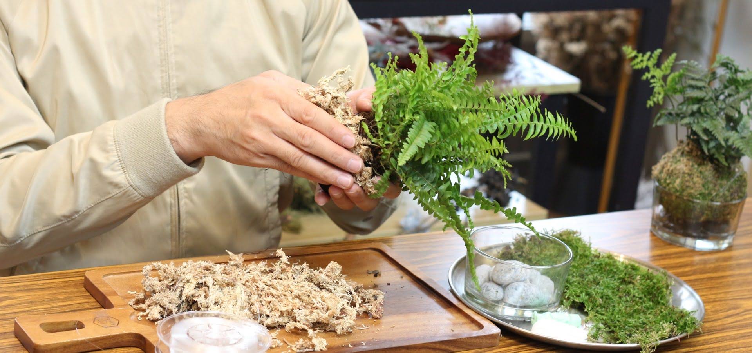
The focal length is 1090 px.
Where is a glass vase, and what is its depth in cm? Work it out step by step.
Position in the image: (694, 221)
Opposite edges: (653, 212), (735, 228)
Apparent size = √((735 − 653)² + (228 − 212)²) = 84 px
Actual size ≈ 9.5 cm
Distance from the camera = focal length × actual size / apparent size = 1090 × 9.5 / 84 = 123.3 cm
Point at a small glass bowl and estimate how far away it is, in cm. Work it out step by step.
Position in the image: (517, 272)
Opposite edges: (465, 272), (568, 271)
Apparent size = √((568 − 465)² + (272 − 271)²) = 103 px
Actual size ≈ 9.5 cm
Distance from the camera = focal length × actual size / apparent size = 1090 × 9.5 / 103 = 100.5 cm
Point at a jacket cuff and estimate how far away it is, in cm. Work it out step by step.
Position in the image: (150, 152)
Opposite edges: (134, 113), (165, 190)
Apparent size = √((165 − 134)² + (190 − 113)²) = 83 px
Actual size ≈ 7.8 cm
Distance from the camera = focal length × actual size / apparent size = 1090 × 7.8 / 83 = 102.4 cm
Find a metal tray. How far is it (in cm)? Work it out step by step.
Position in the image: (525, 327)
Opposite edges: (452, 291), (703, 312)
Apparent size = √((703 − 452)² + (312 − 291)²) = 252 px
Actual size ≈ 25.0 cm
Distance from the camera = focal length × actual size / apparent size = 1090 × 25.0 / 252 = 108.1 cm
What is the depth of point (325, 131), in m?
0.989
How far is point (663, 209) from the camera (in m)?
1.245
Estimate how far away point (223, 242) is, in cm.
125.5
